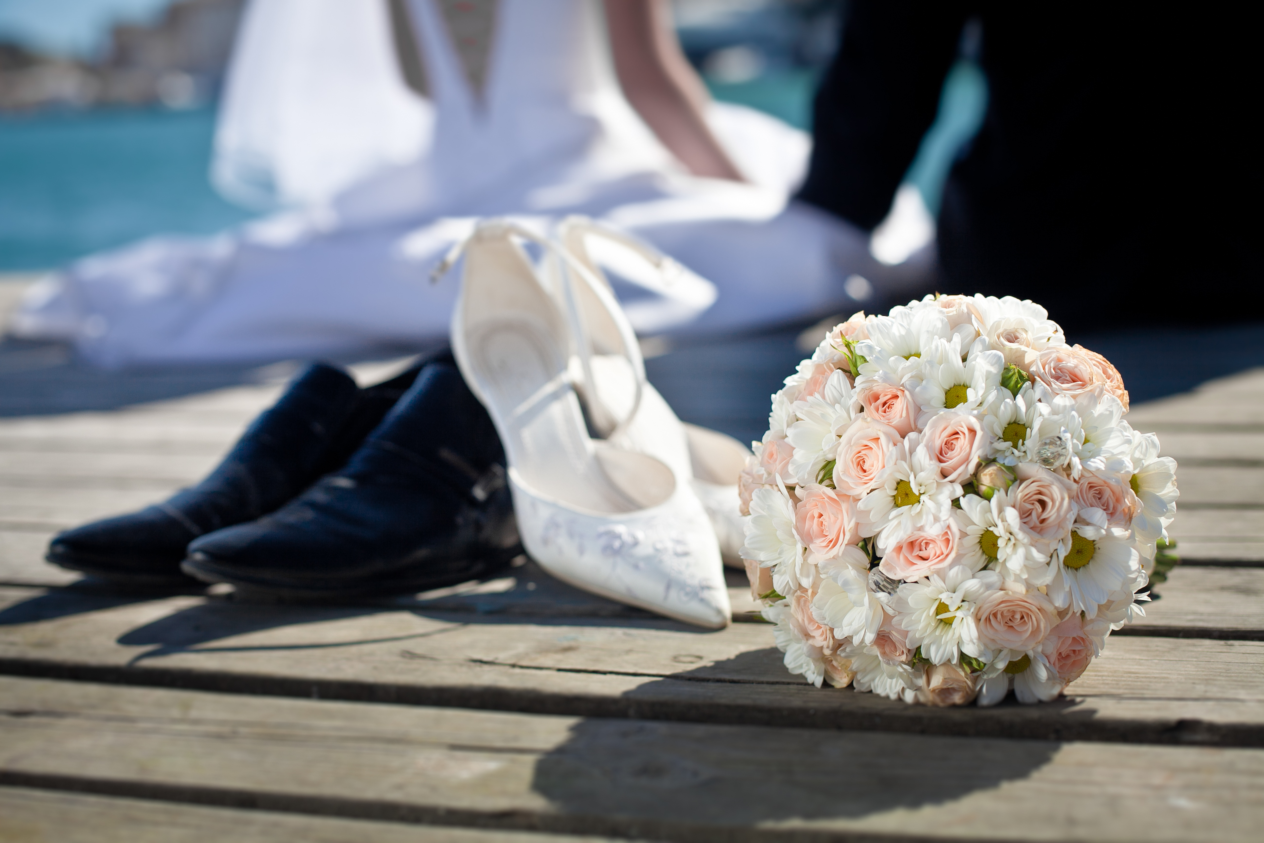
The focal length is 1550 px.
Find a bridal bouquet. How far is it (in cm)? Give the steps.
Pixel: (952, 504)
Opposite edges: (751, 576), (1153, 436)
Size in the image = sqrt((1153 - 751)^2 + (576 - 436)^2) = 426 px
True size ≈ 18.7 cm
Depth = focal length * true size / size in the image = 1550 * 18.7 / 426 = 68.0 cm
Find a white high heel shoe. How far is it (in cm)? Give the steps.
Pixel: (558, 455)
Opposite edges: (459, 247), (687, 622)
Size in the image = sqrt((687 - 459)^2 + (622 - 247)^2) = 439 px
True size ≈ 26.5 cm
Depth = focal length * true size / size in the image = 1550 * 26.5 / 439 = 93.6 cm
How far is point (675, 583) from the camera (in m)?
0.808
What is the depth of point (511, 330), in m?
1.007
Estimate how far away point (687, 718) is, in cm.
72.1
